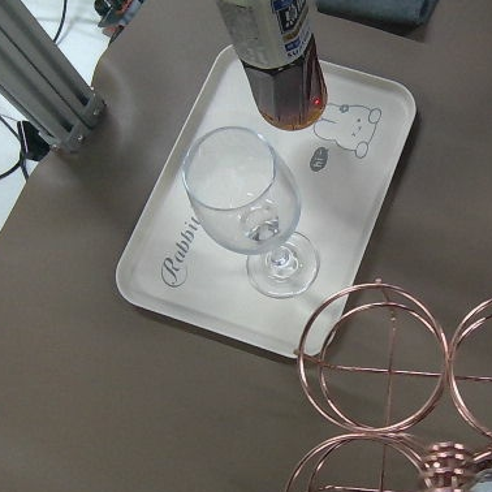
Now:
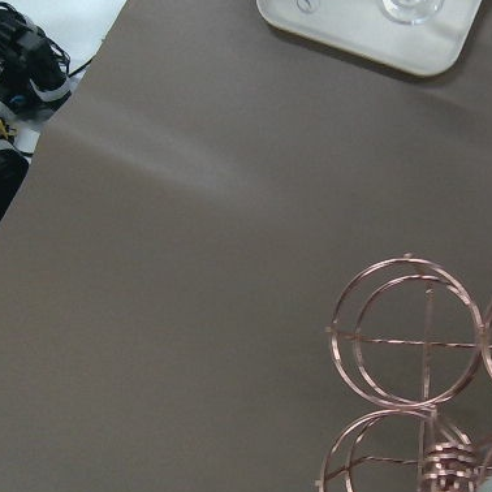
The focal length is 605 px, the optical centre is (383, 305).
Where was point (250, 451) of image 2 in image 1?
out of view
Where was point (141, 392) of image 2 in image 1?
out of view
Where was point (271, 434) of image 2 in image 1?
out of view
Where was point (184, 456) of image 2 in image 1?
out of view
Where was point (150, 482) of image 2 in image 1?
out of view
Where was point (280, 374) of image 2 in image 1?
out of view
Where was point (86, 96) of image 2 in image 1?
out of view
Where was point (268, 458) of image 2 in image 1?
out of view
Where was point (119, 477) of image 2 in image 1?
out of view
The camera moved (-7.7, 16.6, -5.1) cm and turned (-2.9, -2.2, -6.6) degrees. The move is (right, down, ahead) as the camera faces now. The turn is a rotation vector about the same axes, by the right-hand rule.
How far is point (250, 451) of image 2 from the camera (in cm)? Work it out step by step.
Match in image 1: out of view, so can't triangulate
Depth by eye ≈ 56.2 cm
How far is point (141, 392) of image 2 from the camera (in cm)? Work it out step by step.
Match in image 1: out of view, so can't triangulate
Depth by eye ≈ 57.6 cm
